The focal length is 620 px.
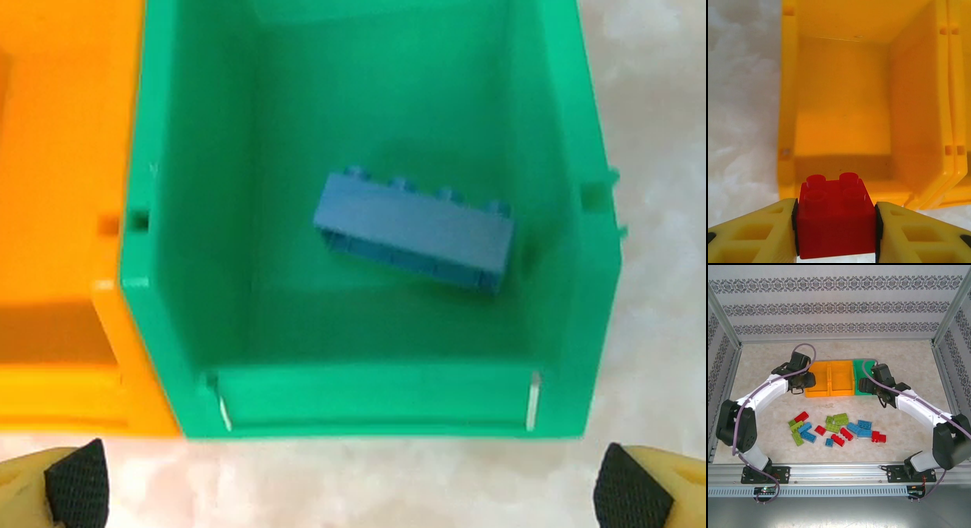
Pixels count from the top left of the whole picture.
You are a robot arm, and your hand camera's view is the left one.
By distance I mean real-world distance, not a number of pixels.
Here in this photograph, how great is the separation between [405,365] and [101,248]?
0.088m

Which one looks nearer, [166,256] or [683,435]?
[166,256]

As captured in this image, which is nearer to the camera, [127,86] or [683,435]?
[127,86]

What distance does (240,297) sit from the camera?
22.1cm

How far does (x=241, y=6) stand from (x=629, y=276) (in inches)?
7.00

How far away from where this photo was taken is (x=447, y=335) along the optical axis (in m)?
0.218

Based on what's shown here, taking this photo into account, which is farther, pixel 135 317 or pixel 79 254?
pixel 79 254

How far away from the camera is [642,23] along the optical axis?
235 millimetres

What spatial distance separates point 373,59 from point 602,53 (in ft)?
0.291

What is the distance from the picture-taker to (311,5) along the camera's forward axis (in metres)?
0.249

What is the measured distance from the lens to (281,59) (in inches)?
10.05

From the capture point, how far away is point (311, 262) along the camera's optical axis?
0.761 ft

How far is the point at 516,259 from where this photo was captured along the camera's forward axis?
0.707 ft

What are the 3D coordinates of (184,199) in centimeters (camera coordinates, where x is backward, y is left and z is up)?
(-17.9, 4.9, 1.9)

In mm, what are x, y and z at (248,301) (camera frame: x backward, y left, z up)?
(-230, 39, -14)

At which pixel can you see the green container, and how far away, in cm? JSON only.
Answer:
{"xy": [564, 257], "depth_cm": 15.6}

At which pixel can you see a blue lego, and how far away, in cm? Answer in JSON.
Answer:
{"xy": [416, 229], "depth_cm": 19.4}

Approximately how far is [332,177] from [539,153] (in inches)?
2.61

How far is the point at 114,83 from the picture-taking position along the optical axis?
0.573ft
